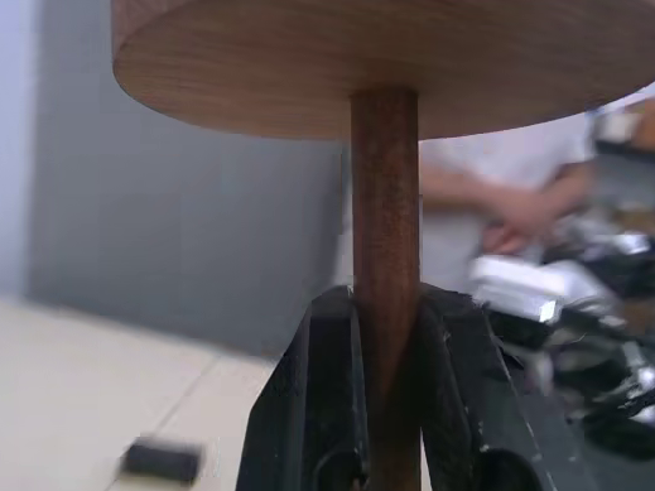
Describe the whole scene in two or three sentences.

A black gripper holds a wooden rod with a wide, round wooden piece on top. Behind it, out of focus, are a grey surface, a pale tiled floor and a small dark block-like object. On the right, a person in a light top stands near a jumble of black, white and silvery items.

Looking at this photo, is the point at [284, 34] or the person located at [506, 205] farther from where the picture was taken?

the person located at [506, 205]

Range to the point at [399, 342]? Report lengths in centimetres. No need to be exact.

8 cm

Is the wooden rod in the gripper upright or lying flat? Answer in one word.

Upright

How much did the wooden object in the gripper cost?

I can't tell its price from the photo.

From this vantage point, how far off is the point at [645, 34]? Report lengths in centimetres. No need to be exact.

7 cm

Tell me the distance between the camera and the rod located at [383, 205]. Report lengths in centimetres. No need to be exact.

9 cm

